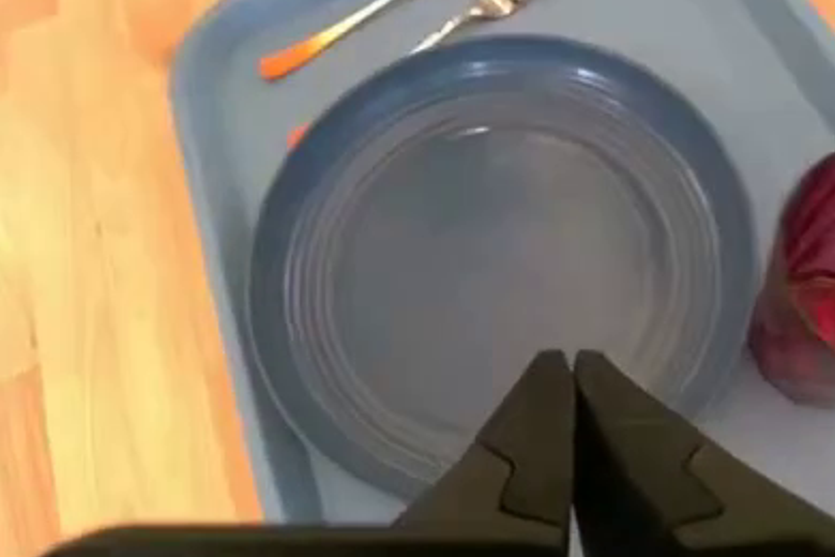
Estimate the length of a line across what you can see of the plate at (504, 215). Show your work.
Actual size ≈ 24.6 cm
Edges: (249, 322), (739, 182)
Size in pixels = √((739 - 249)² + (322 - 182)²) = 510 px
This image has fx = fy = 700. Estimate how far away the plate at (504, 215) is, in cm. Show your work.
Distance from the camera = focal length × actual size / size in pixels = 700 × 24.6 / 510 = 33.8 cm
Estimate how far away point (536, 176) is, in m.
0.373
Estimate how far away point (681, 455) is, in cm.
7.6
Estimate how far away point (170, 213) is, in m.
0.410
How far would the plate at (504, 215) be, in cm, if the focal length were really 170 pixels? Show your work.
Distance from the camera = focal length × actual size / size in pixels = 170 × 24.6 / 510 = 8.2 cm
